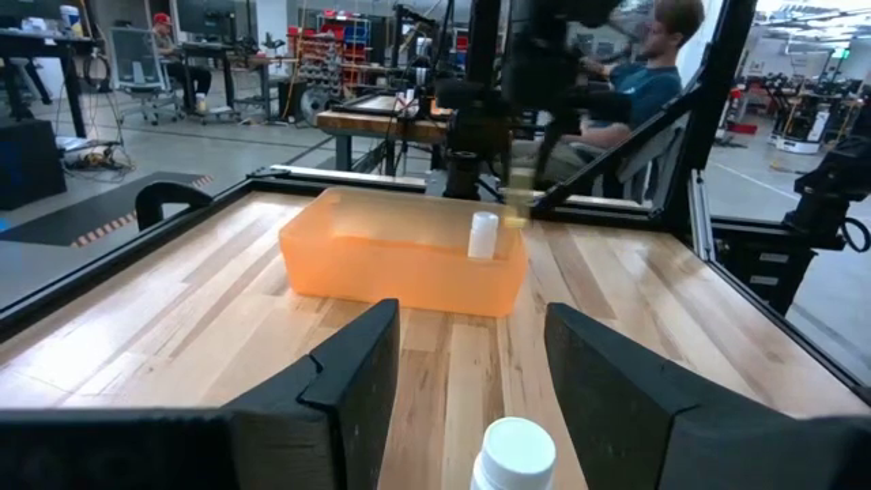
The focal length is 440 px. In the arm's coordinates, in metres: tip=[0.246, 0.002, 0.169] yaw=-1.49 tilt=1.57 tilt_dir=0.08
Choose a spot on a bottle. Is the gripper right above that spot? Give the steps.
Bottle: pixel (515, 460)
Spot straight below the gripper: below the image
Error right in the image ≈ 0.035 m
Error up in the image ≈ 0.067 m
Image right, in the arm's axes = (cos(yaw), sin(yaw)) = (cos(-1.49), sin(-1.49)) = (0.081, -0.997)
Image up, in the arm's axes = (-sin(yaw), cos(yaw)) = (0.997, 0.081)
Move = error right × image right + error up × image up = 0.035 × (0.081, -0.997) + 0.067 × (0.997, 0.081) = (0.070, -0.029) m
Goal = tip + move = (0.246, 0.002) + (0.070, -0.029) = (0.316, -0.027) m
Distance to move = √(0.070² + (-0.029)²) = 0.076 m
Lined up (within 0.02 m)? 0.076 ≥ 0.02, so no
